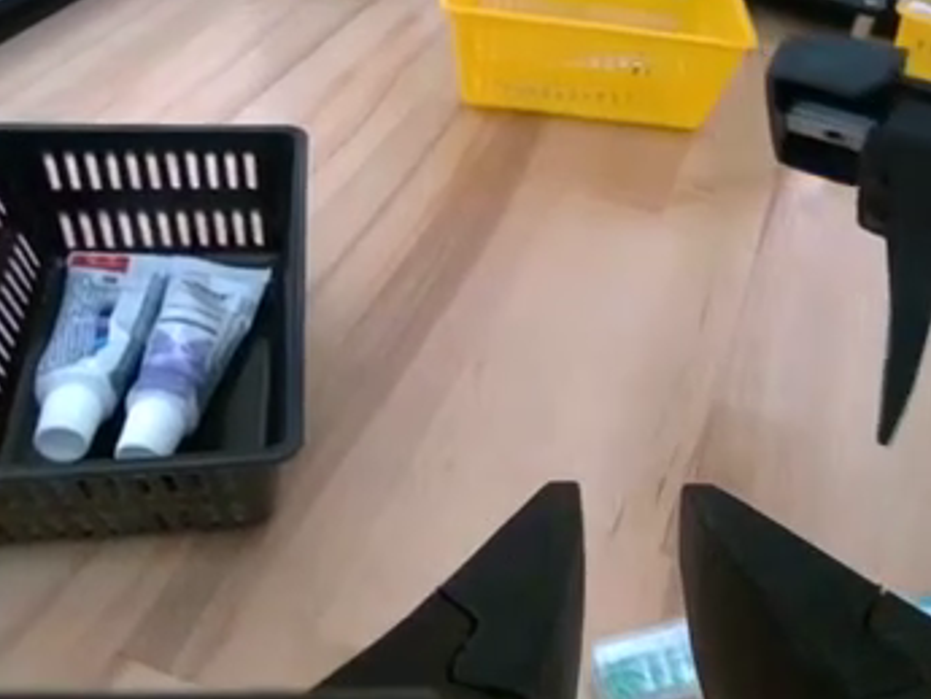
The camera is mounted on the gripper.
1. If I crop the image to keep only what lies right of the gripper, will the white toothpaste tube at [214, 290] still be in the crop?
no
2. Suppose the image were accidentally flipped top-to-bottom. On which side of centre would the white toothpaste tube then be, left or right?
left
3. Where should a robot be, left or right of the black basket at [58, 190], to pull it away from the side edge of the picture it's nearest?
right
